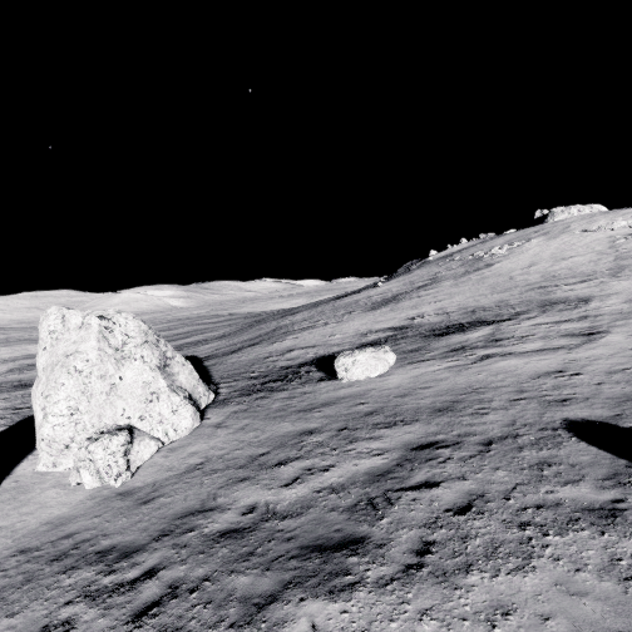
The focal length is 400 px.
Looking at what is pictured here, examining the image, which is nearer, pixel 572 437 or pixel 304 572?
pixel 304 572

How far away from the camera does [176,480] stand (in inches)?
473

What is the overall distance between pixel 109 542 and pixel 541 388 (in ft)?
42.5

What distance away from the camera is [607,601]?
18.2ft

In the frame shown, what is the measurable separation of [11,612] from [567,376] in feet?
52.5

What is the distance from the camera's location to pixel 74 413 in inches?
505

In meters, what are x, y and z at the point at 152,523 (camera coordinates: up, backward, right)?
(-5.12, -9.80, -4.07)

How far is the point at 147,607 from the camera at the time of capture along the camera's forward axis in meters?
6.98

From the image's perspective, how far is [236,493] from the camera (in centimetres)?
1016

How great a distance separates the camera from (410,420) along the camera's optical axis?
40.5 ft

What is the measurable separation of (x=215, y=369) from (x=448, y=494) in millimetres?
22789

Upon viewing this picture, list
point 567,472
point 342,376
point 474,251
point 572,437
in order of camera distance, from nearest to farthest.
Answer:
point 567,472 → point 572,437 → point 342,376 → point 474,251

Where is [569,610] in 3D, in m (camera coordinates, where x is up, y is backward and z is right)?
(-3.66, -5.47, 3.13)

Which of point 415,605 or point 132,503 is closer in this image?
point 415,605

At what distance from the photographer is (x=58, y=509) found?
40.0 ft

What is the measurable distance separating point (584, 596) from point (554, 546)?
0.94 m

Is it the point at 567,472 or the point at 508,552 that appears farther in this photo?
the point at 567,472

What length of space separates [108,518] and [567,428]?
12.0 metres

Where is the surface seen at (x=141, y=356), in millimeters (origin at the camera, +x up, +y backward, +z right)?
(-1584, -14988, -6778)

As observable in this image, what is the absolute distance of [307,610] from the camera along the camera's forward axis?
5.95 m

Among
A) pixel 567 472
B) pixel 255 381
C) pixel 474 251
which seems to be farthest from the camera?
pixel 474 251

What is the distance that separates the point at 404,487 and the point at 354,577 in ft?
8.87

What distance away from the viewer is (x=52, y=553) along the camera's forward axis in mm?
9629
